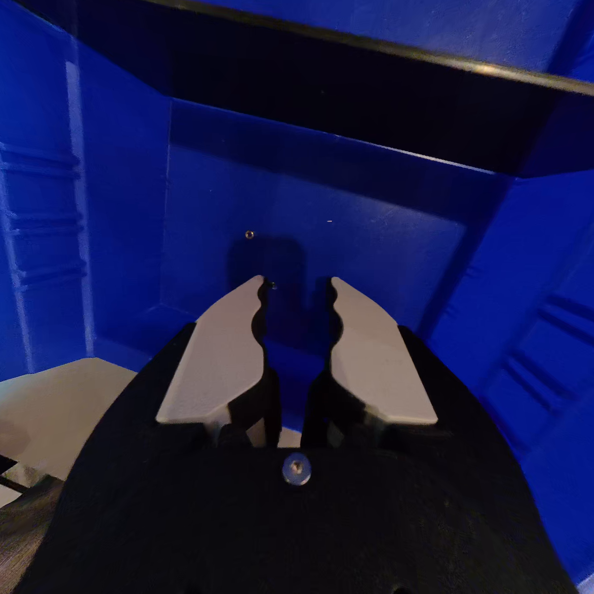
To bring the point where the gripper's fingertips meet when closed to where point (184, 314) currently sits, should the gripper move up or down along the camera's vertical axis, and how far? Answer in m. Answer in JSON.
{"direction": "down", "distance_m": 0.021}

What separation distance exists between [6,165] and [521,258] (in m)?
0.199

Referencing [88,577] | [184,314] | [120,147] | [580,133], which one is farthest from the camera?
[184,314]

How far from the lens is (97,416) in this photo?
0.245 metres

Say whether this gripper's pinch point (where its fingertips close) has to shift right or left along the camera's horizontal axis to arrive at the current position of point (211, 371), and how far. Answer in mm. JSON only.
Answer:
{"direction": "left", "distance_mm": 25}

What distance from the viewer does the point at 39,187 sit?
99 mm

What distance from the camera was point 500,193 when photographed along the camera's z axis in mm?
123

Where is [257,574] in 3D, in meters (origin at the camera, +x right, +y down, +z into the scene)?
(-0.006, 0.042, 0.038)

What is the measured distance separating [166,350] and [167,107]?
0.137m

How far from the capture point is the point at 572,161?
83 mm

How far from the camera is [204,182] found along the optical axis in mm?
149

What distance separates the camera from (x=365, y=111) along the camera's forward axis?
0.291 feet

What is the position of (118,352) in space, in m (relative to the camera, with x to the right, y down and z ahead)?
(-0.102, 0.032, 0.143)

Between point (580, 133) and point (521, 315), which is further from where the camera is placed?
point (521, 315)

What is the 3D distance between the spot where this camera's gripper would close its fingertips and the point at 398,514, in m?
0.112

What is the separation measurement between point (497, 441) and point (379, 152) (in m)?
0.127

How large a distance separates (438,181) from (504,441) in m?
0.117

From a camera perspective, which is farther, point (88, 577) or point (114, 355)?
point (114, 355)

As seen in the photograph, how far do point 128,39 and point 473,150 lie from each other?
0.129 meters

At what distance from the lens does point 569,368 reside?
0.249 feet

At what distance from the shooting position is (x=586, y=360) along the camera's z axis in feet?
0.237

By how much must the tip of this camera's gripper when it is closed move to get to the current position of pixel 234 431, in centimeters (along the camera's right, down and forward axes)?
(-1.5, 4.0, -8.6)

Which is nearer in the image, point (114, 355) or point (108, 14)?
point (108, 14)

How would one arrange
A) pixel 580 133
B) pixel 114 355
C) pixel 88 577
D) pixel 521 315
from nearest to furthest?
pixel 88 577
pixel 580 133
pixel 521 315
pixel 114 355

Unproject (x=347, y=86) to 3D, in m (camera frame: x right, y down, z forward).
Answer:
(0.015, -0.062, 0.074)

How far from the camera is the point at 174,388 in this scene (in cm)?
7.0

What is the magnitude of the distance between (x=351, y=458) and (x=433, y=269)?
12.1cm
